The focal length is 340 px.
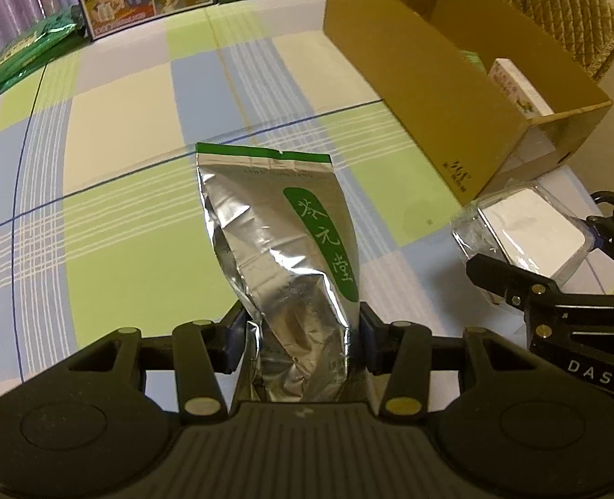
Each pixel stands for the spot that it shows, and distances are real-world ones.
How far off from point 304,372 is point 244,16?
523mm

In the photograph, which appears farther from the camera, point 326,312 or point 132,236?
point 132,236

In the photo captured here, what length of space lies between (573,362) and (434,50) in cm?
27.3

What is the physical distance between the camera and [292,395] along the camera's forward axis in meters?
0.122

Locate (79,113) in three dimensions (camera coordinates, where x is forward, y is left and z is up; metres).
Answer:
(0.335, 0.285, 0.164)

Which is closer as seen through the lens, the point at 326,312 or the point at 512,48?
the point at 326,312

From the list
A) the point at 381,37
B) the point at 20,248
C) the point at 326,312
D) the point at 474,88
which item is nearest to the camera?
the point at 326,312

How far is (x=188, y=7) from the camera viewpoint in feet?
1.426

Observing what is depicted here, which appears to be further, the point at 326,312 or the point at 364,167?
the point at 364,167

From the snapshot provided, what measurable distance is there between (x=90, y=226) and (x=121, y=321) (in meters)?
0.102

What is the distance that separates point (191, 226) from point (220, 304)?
0.077 m

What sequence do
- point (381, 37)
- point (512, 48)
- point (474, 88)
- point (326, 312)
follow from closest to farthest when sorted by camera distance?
1. point (326, 312)
2. point (474, 88)
3. point (381, 37)
4. point (512, 48)

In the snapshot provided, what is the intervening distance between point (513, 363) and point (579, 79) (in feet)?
1.351

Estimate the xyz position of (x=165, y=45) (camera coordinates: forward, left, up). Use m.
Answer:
(0.397, 0.202, 0.286)

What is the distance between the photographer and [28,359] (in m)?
0.221

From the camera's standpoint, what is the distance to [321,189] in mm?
158

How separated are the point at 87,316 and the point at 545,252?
0.332 metres

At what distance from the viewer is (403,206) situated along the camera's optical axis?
0.317 meters

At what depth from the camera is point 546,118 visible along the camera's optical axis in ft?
0.681

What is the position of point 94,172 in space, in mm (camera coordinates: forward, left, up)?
(304, 223, 77)

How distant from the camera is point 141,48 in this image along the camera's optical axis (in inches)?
15.49

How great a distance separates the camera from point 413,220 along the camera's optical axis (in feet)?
1.018

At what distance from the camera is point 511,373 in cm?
6.6
